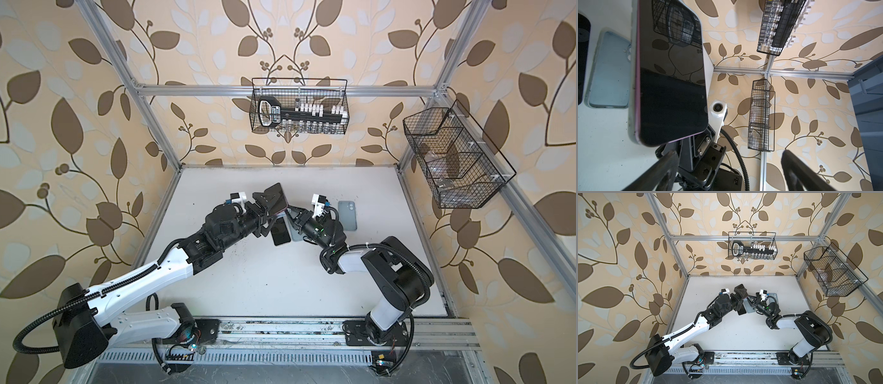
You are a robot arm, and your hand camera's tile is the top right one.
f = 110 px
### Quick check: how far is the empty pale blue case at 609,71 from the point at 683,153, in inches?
9.7

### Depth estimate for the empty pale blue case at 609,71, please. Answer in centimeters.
22.6

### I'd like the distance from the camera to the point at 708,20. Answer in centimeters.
52.0

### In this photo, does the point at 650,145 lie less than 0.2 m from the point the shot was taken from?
yep

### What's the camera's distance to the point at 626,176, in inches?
10.9

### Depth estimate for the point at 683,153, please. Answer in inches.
5.3

